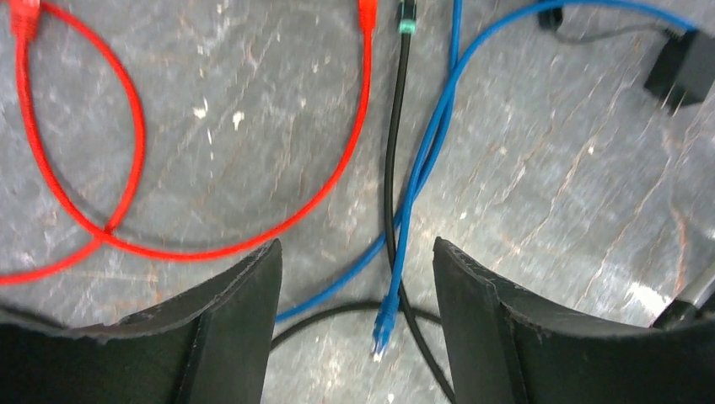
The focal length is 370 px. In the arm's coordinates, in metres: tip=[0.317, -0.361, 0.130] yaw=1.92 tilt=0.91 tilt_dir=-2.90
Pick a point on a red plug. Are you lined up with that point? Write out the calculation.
Red plug: at (21, 31)
Where the gripper would land if it went straight down: (336, 232)
Gap right in the image ≈ -0.192 m
Gap up in the image ≈ 0.124 m
Image right, in the arm's axes = (cos(yaw), sin(yaw)) = (cos(1.92), sin(1.92)) = (-0.342, 0.940)
Image up, in the arm's axes = (-sin(yaw), cos(yaw)) = (-0.940, -0.342)
Move = gap right × image right + gap up × image up = -0.192 × (-0.342, 0.940) + 0.124 × (-0.940, -0.342) = (-0.051, -0.223) m
Goal = tip + move = (0.317, -0.361) + (-0.051, -0.223) = (0.266, -0.584) m
Length of the move = √((-0.051)² + (-0.223)²) = 0.229 m
Lined up (within 0.02 m)? 0.229 ≥ 0.02, so no
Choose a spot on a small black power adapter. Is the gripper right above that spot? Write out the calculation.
Small black power adapter: at (681, 77)
Where the gripper would land if it went straight down: (336, 232)
Gap right in the image ≈ 0.266 m
Gap up in the image ≈ 0.118 m
Image right, in the arm's axes = (cos(yaw), sin(yaw)) = (cos(1.92), sin(1.92)) = (-0.342, 0.940)
Image up, in the arm's axes = (-sin(yaw), cos(yaw)) = (-0.940, -0.342)
Move = gap right × image right + gap up × image up = 0.266 × (-0.342, 0.940) + 0.118 × (-0.940, -0.342) = (-0.202, 0.210) m
Goal = tip + move = (0.317, -0.361) + (-0.202, 0.210) = (0.115, -0.151) m
Length of the move = √((-0.202)² + 0.210²) = 0.291 m
Lined up (within 0.02 m)? 0.291 ≥ 0.02, so no
